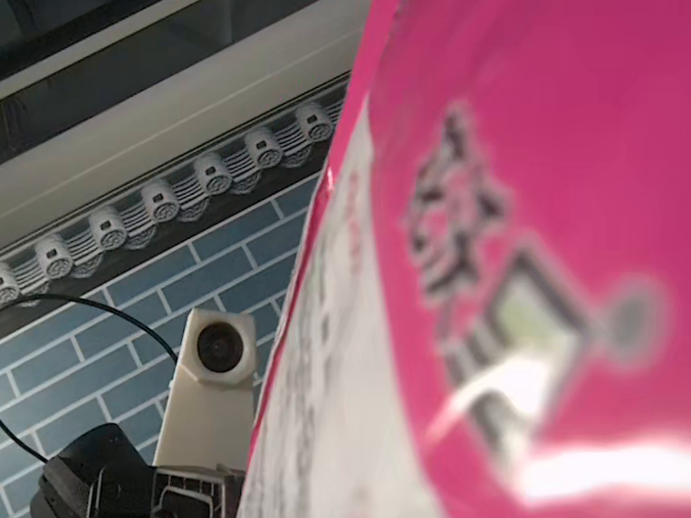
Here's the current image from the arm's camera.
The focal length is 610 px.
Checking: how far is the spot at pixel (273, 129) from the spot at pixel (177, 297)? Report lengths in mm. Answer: approx 255 mm
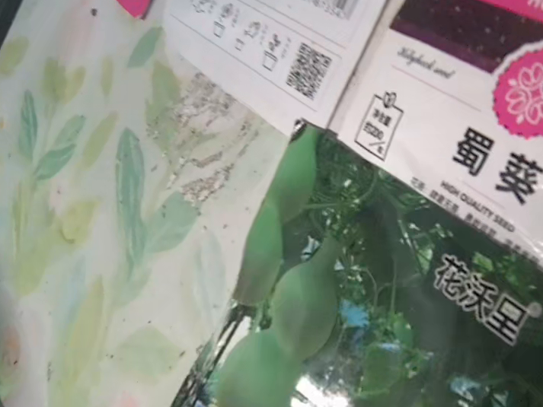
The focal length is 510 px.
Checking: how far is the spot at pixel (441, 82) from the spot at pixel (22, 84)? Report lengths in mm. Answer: approx 301 mm
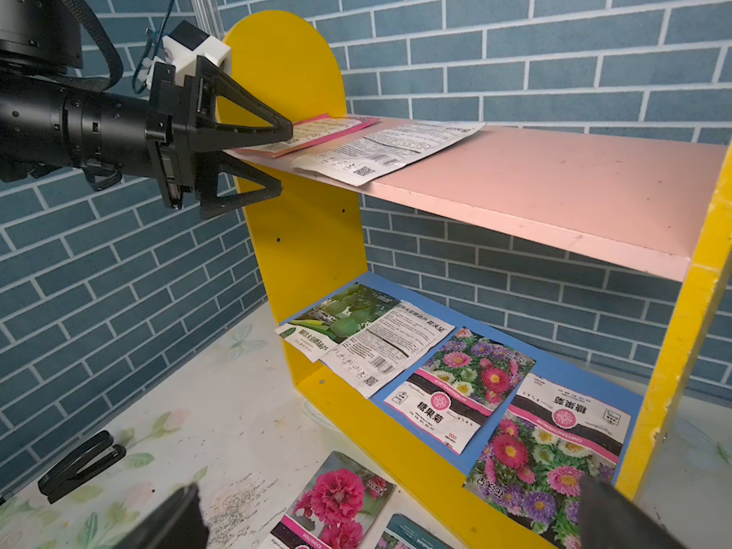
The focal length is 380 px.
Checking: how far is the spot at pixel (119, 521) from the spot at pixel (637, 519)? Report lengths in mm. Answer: approx 676 mm
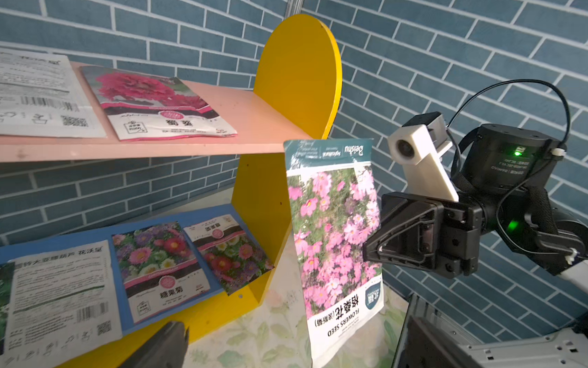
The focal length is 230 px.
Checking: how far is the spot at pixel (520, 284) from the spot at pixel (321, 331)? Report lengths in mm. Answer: approx 701 mm
